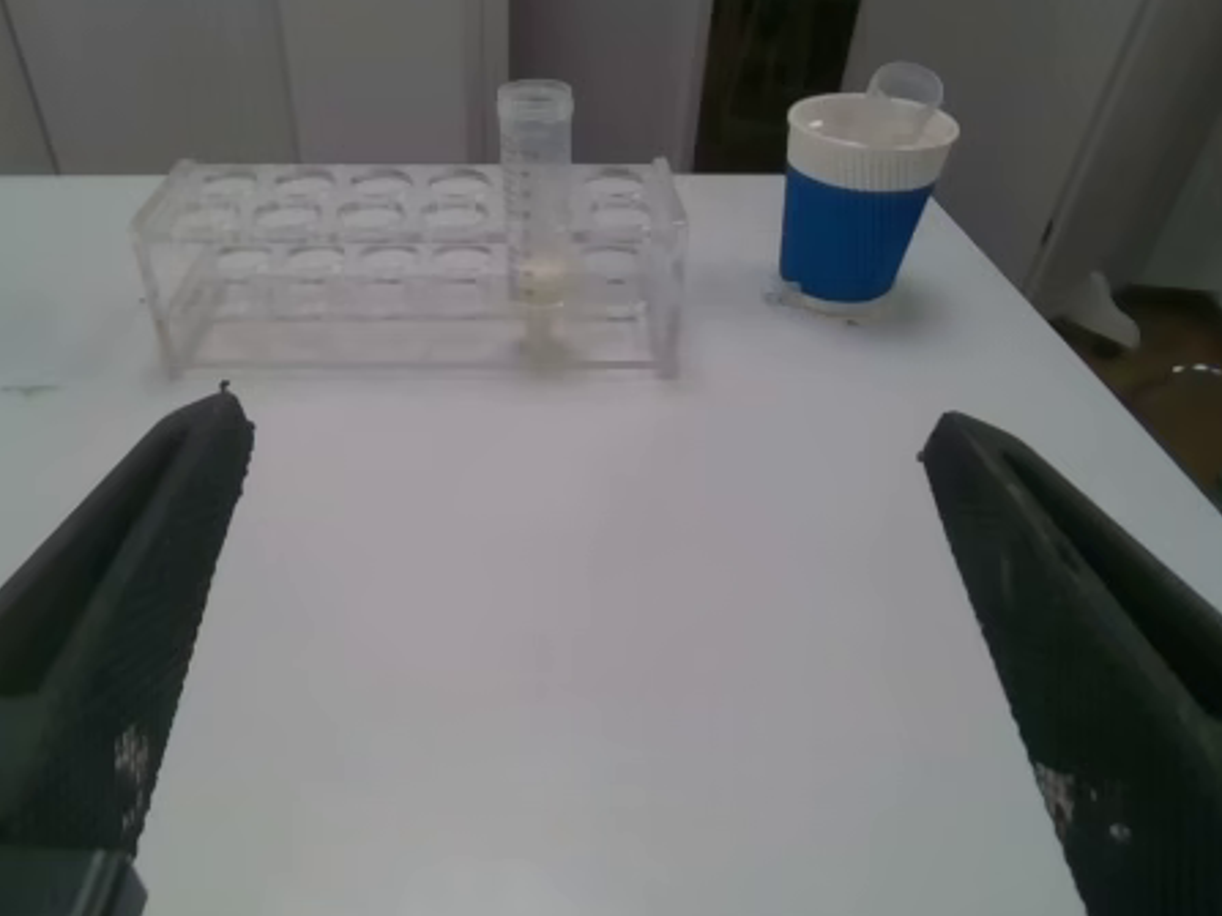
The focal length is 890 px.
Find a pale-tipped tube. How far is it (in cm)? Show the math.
Location: (539, 203)
Edges: (535, 80), (535, 362)
Span in pixels = 362 - 80 = 282 px
Actual span ≈ 12.1 cm
Distance = focal length · actual span / span in pixels = 890 · 12.1 / 282 = 38.2 cm
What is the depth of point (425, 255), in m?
0.393
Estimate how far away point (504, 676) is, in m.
0.281
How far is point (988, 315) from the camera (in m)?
0.454
